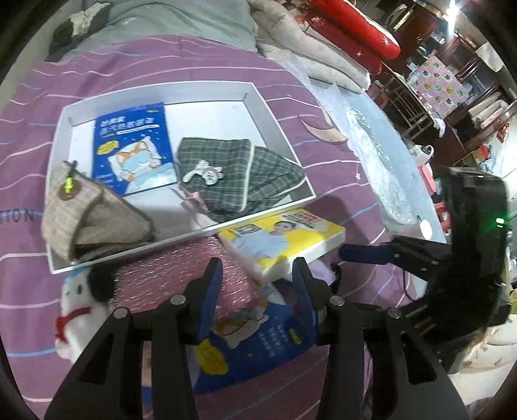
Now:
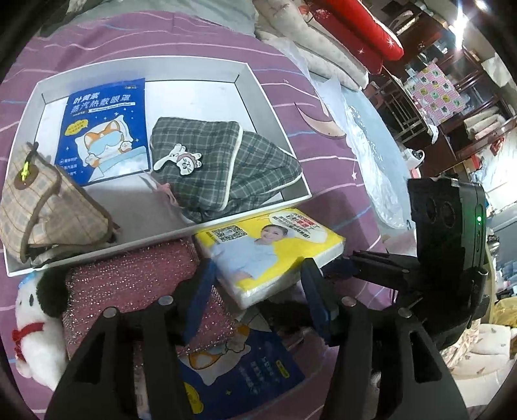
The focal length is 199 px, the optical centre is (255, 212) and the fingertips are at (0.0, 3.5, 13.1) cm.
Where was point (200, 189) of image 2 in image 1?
[223, 195]
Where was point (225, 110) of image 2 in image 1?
[237, 126]
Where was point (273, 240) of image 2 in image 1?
[284, 231]
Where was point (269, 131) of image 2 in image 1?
[276, 144]
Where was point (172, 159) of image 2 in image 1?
[198, 172]
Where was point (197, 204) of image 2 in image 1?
[222, 207]
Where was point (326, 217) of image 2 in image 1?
[330, 213]
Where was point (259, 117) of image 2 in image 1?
[267, 131]
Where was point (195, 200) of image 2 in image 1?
[221, 204]
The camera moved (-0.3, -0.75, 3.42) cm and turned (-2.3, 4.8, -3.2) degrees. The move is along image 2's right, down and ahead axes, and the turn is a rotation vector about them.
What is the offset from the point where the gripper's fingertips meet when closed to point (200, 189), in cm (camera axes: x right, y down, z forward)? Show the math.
Same point in image 1: (223, 195)
Lens distortion: small
Without the rotation = (223, 195) rotated by (2.3, -4.8, 3.2) degrees = (207, 184)
Parallax in x = 207 - 200 = 7 px, too small to triangulate
Estimated depth: about 12.1 cm
Right of the camera: about -3.5 cm
Down from the camera: about -1.5 cm
From the fingertips = (right, down, depth) - fingertips = (-3.5, -1.5, 12.1) - (0.0, 3.5, 13.1) = (-3.5, -5.0, -1.0) cm
Between the fingers? no
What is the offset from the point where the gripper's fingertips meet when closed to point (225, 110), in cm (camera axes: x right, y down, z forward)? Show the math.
Same point in image 1: (237, 126)
Lens distortion: too large to triangulate
Estimated depth: about 20.8 cm
Right of the camera: about -3.5 cm
Down from the camera: about -11.9 cm
From the fingertips = (right, down, depth) - fingertips = (-3.5, -11.9, 20.8) - (0.0, 3.5, 13.1) = (-3.5, -15.4, 7.7) cm
Between the fingers? no
